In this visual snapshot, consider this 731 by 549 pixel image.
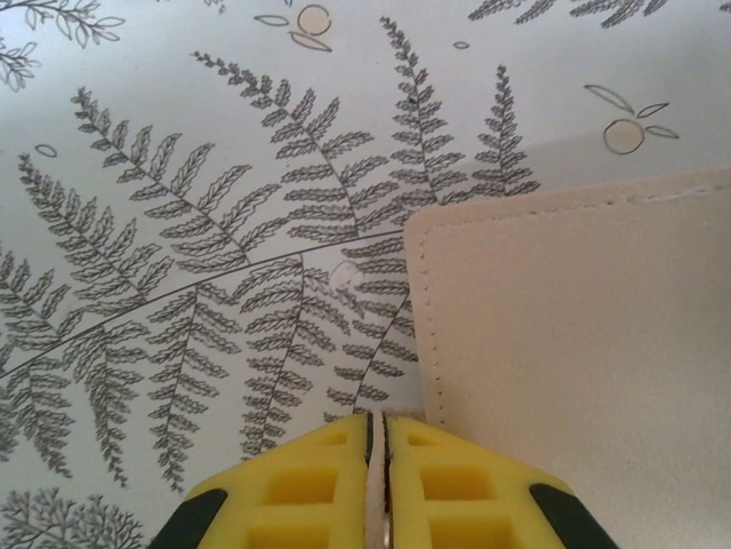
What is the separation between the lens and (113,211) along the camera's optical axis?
10.0 centimetres

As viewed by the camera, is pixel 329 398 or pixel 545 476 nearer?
pixel 545 476

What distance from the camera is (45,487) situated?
0.098 meters

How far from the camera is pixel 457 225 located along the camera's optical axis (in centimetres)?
9.4

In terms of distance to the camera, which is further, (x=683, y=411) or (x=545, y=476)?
(x=683, y=411)

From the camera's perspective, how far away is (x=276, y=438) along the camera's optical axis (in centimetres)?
9.7

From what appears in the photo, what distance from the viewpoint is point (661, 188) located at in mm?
91

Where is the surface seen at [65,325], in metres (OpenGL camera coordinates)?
(-0.068, -0.011, -0.099)

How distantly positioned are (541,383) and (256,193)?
2.88 inches

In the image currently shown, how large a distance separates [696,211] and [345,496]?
0.087m

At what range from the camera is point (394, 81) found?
9.9 cm

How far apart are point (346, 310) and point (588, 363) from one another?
2.02 inches

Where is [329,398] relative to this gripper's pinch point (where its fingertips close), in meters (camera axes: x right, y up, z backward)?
(-0.010, 0.008, -0.003)

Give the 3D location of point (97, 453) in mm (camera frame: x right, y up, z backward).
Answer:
(-60, -40, -98)

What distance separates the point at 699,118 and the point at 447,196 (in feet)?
0.189

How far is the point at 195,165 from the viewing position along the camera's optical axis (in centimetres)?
10.0

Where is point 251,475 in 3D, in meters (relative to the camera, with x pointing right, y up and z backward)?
(-0.018, -0.031, -0.068)

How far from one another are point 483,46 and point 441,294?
56 millimetres

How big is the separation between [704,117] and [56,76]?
0.478 ft

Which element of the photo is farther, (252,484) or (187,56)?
(187,56)

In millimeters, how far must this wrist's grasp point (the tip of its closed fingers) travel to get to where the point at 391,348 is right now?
19

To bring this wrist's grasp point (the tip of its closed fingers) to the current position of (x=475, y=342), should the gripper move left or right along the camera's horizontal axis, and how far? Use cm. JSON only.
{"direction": "right", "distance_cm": 2.0}

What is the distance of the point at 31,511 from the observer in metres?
0.098

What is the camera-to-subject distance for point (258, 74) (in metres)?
0.100

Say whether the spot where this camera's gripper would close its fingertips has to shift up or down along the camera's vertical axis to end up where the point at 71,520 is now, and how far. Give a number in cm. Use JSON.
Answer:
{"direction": "down", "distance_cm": 2.0}
